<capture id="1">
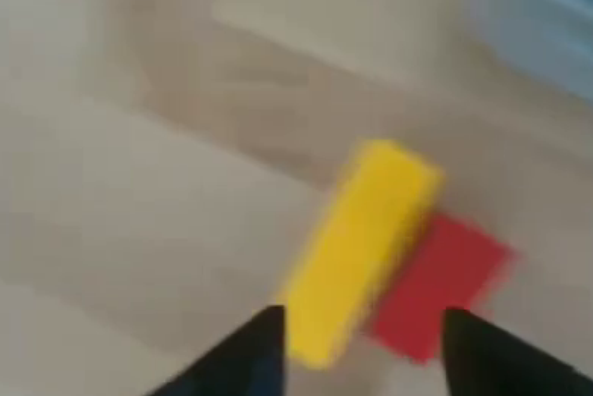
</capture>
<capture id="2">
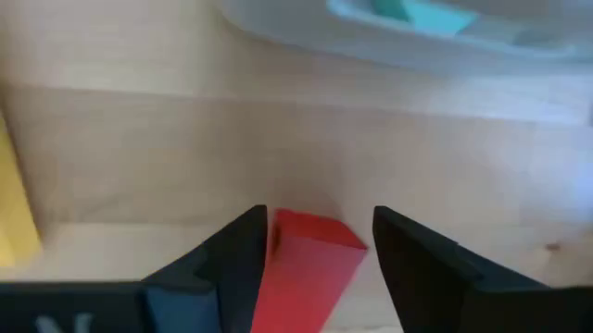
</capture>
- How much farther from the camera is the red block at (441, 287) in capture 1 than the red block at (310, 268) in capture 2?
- 5.5 cm
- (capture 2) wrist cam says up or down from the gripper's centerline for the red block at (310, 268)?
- down
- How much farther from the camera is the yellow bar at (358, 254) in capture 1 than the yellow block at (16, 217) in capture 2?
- 4.1 cm
